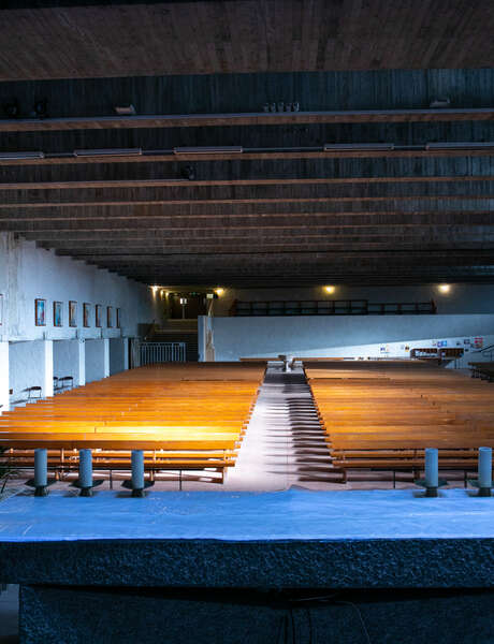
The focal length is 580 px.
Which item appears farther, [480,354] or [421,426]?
[480,354]

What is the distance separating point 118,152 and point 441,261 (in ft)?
47.4

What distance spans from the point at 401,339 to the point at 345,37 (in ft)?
71.8

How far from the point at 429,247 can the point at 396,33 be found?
1278 cm

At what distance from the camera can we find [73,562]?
4.56 feet

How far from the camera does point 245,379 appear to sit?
16.3 meters

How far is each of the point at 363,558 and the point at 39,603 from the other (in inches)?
31.6

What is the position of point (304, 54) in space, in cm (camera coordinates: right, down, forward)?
(48, -223, 483)

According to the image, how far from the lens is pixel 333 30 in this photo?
444 cm

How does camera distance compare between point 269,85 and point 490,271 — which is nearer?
point 269,85

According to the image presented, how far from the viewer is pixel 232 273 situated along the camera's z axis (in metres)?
22.1

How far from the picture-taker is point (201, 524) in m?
1.54

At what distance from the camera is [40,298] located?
49.2 feet

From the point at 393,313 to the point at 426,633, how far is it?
89.1ft

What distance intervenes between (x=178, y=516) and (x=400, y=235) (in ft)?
42.8

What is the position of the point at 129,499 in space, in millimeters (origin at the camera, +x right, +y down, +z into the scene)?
(-362, 547, 1785)

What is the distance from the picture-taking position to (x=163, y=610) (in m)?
1.44

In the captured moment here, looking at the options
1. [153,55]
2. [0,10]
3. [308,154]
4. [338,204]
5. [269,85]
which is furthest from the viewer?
[338,204]

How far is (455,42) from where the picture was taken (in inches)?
180

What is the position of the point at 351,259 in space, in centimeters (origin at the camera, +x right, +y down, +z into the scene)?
(350, -210, 1938)

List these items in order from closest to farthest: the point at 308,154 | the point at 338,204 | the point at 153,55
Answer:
the point at 153,55 < the point at 308,154 < the point at 338,204

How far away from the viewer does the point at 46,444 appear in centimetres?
732
